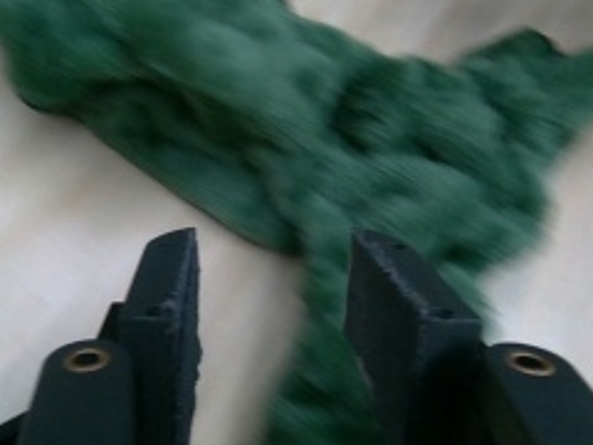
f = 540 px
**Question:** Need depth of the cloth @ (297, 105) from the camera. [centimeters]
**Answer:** 18 cm

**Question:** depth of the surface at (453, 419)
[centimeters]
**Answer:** 8 cm

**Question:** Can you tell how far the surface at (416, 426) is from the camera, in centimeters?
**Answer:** 8 cm

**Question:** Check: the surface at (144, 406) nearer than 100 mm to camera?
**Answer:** Yes

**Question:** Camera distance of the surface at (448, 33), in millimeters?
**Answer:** 281 mm

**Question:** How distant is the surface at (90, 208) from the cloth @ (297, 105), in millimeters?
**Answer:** 80 mm

